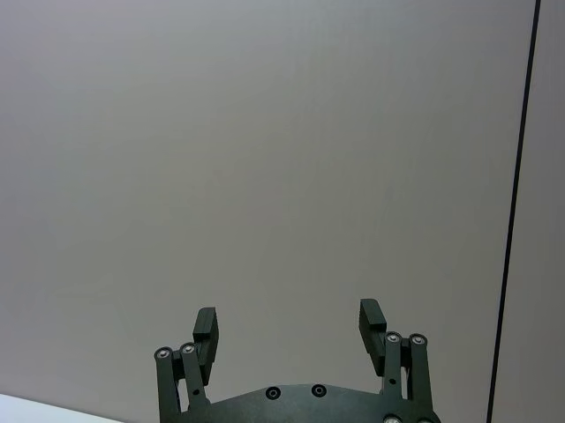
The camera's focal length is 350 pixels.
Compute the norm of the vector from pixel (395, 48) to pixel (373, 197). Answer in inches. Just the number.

5.9

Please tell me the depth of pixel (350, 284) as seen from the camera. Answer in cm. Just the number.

35.8

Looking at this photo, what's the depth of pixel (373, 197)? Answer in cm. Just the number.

35.0

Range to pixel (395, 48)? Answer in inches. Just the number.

13.4

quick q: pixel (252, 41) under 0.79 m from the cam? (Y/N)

Y

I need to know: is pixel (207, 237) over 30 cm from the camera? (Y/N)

Y

